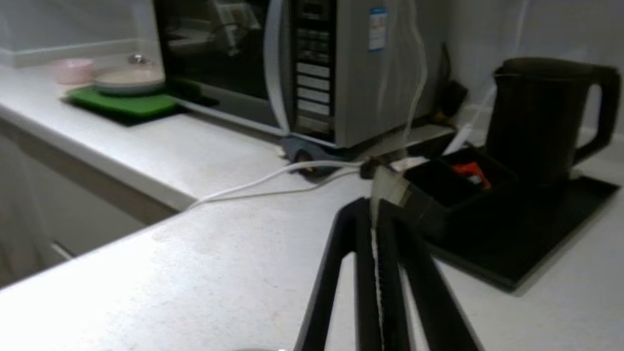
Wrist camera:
**Question:** how wide the matte black kettle at pixel (542, 83) is? Report lengths in meters. No need to be exact. Reply in plain English.
**Answer:** Around 0.17 metres, I'd say.

**Question:** camera to the matte black kettle at pixel (542, 83) distance pls
Report lengths in meters. No need to be exact. Reply in plain English.
**Answer:** Roughly 0.59 metres from the viewpoint.

